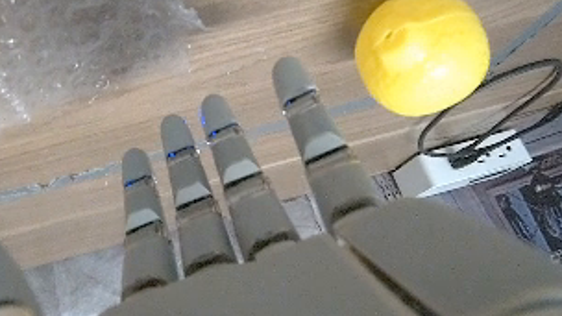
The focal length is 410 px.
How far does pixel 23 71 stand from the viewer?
0.571 ft

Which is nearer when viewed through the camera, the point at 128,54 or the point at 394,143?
the point at 128,54

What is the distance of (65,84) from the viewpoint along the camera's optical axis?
19.6cm

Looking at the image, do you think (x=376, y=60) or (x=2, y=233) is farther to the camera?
(x=2, y=233)

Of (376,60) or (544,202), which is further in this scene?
(544,202)

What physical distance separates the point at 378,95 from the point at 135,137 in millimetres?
155

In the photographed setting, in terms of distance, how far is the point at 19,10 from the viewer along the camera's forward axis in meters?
0.145

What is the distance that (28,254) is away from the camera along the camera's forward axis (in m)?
0.435

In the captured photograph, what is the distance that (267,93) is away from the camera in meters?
0.297

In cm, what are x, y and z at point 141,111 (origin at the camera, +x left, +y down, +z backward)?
(8.9, -2.8, -25.2)

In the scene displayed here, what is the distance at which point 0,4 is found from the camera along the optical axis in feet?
0.455

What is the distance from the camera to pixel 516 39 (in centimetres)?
38.2

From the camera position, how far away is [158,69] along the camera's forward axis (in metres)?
0.219

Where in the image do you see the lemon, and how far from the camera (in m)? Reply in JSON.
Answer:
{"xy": [422, 50], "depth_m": 0.229}

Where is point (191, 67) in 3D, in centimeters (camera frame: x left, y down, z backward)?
(5.2, -4.8, -23.3)

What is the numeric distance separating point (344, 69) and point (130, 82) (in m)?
0.155

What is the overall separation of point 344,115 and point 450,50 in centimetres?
16.5

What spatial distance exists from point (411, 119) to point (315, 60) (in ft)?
0.708
